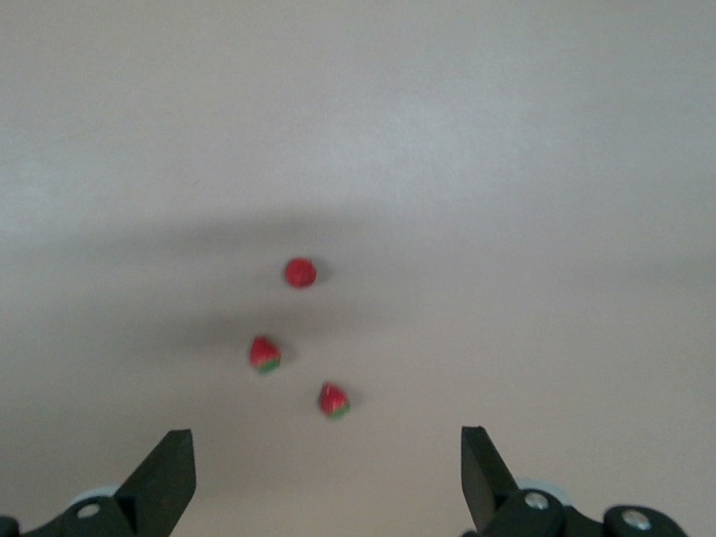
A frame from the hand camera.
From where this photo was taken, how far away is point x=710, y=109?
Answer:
472 mm.
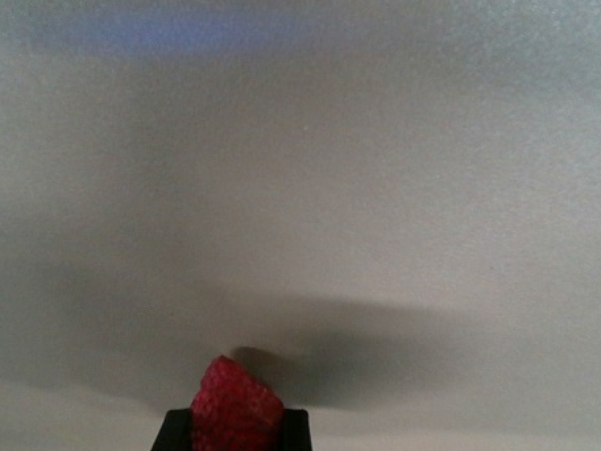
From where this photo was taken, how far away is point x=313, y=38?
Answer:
111 mm.
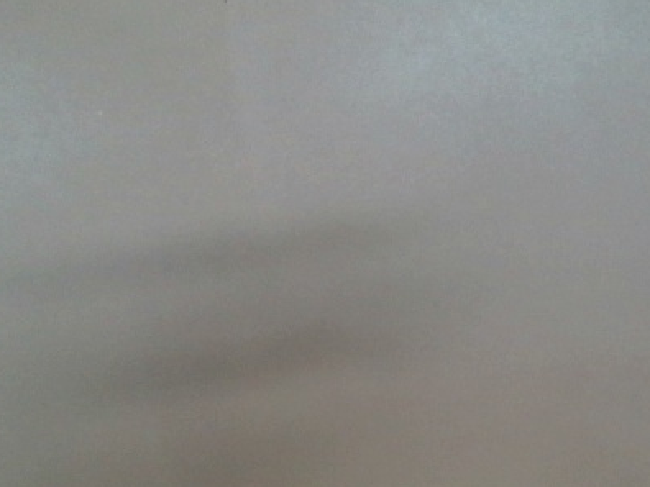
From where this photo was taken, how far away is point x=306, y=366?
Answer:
655 mm.
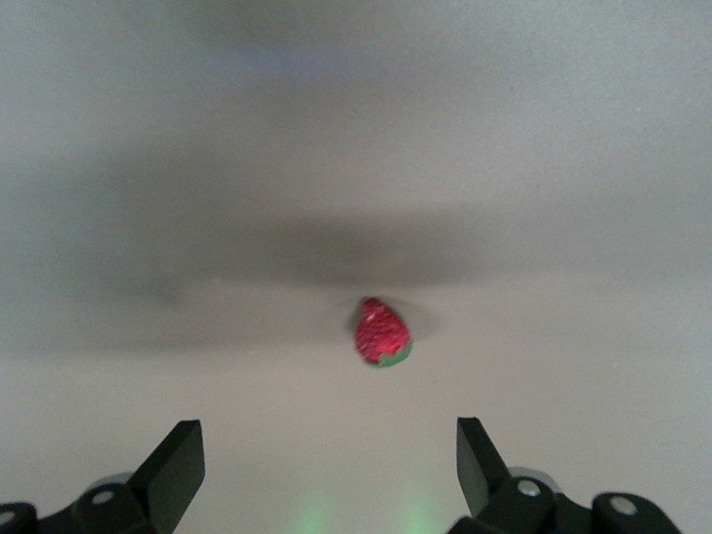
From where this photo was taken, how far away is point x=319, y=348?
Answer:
269 mm.
